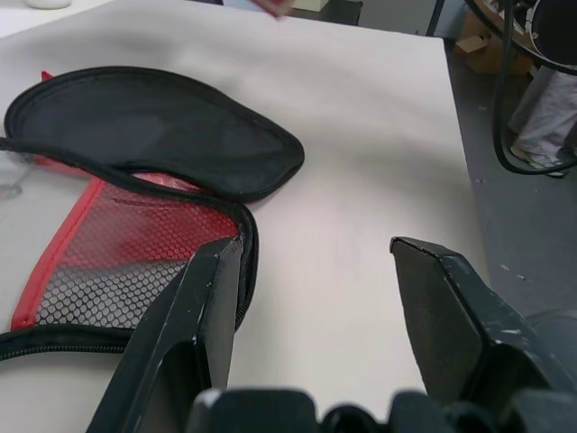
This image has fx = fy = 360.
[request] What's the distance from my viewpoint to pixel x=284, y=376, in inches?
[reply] 7.0 in
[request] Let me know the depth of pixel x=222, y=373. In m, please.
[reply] 0.073 m
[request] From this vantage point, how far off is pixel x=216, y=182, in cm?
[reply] 25.7 cm
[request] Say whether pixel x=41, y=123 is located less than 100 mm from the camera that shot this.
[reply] no
